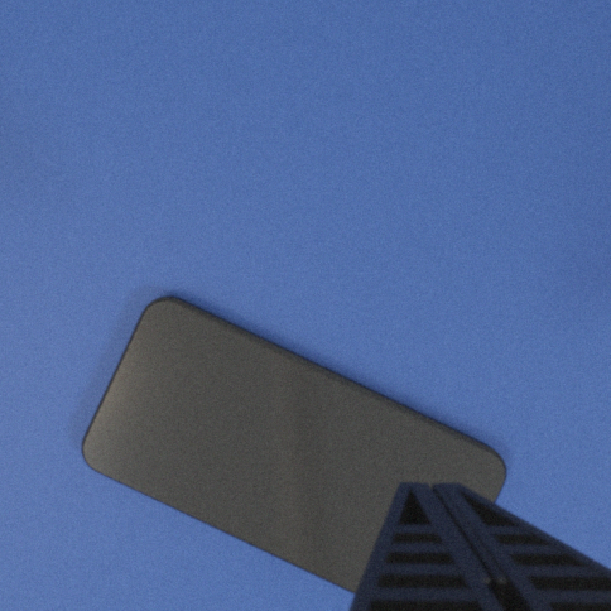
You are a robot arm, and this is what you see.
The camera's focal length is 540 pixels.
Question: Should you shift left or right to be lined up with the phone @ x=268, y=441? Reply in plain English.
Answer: Relative to the gripper, the phone @ x=268, y=441 is on the left.

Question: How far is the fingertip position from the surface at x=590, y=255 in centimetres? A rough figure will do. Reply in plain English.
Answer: The surface at x=590, y=255 sits 15 cm from the gripper's fingertips.

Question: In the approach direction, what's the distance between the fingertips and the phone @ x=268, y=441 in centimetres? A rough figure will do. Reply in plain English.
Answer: The forward offset of the phone @ x=268, y=441 from the gripper's fingertips along the tool axis is 10 cm.

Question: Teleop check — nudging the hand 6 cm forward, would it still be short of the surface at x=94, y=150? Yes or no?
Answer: Yes.

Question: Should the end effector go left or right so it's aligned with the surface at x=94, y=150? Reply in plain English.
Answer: For alignment with the surface at x=94, y=150, the direction of travel is left.

